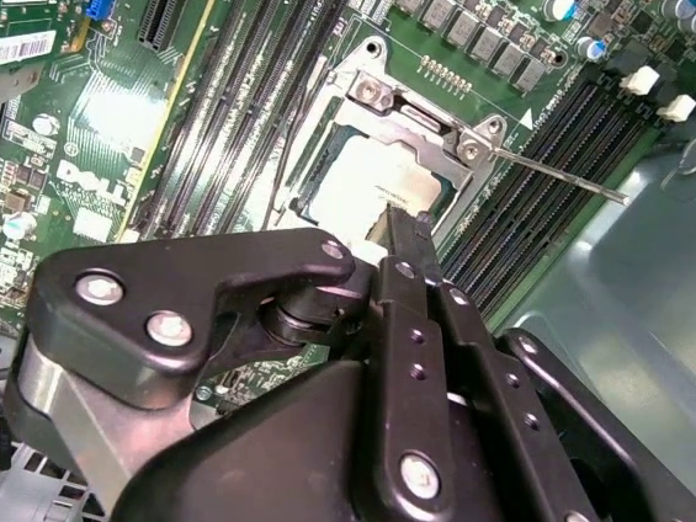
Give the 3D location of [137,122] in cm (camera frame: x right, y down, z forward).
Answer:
(-7.9, -5.2, 18.4)

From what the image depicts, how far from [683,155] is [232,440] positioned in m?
0.196

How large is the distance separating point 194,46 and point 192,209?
7.1 centimetres

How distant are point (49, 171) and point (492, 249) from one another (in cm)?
18.3

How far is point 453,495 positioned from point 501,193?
15.8 cm

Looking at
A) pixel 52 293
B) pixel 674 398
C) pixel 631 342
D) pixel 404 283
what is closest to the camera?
pixel 52 293

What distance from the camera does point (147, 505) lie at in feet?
0.170

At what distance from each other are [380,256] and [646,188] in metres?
0.134

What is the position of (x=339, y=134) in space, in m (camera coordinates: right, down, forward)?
(-0.003, -0.047, 0.184)

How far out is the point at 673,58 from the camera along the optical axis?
18.1 centimetres

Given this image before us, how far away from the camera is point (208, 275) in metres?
0.085

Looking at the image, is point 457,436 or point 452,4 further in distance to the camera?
point 452,4

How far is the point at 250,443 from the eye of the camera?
0.208 feet

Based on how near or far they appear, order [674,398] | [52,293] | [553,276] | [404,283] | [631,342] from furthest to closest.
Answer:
[553,276], [631,342], [674,398], [404,283], [52,293]

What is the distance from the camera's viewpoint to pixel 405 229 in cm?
14.8

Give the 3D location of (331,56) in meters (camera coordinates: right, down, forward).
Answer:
(-0.006, -0.073, 0.175)

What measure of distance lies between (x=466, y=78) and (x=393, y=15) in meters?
0.035

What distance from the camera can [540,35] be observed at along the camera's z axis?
17.5cm

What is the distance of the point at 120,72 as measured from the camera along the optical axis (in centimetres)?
17.5

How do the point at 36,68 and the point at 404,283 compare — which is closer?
the point at 404,283

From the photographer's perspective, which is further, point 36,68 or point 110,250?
point 36,68

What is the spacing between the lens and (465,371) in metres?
0.099

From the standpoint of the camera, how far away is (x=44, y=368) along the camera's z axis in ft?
0.229
